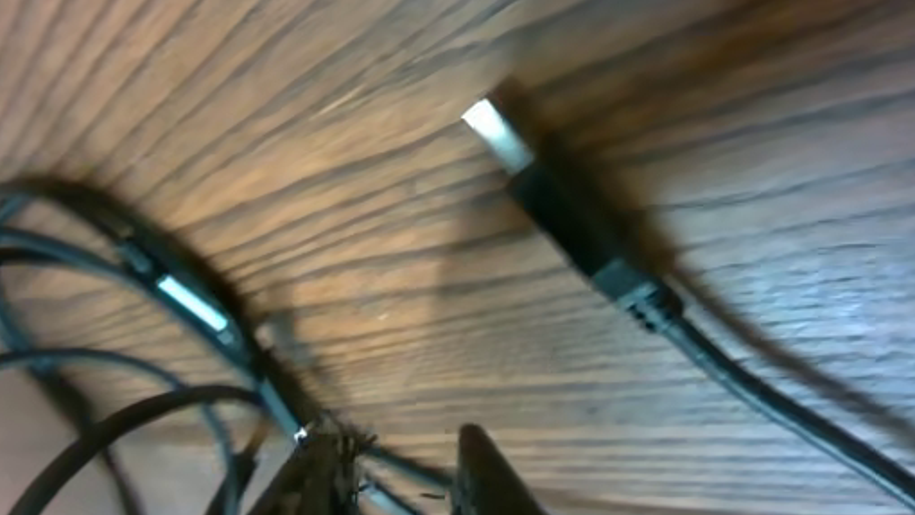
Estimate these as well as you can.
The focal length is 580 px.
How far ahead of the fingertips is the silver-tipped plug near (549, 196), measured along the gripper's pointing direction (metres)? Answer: Around 0.019 m.
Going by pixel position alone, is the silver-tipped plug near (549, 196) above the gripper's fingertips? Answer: Yes.
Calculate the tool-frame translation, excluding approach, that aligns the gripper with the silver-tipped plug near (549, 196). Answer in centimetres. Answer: Right 2.3 cm, then up 3.7 cm.
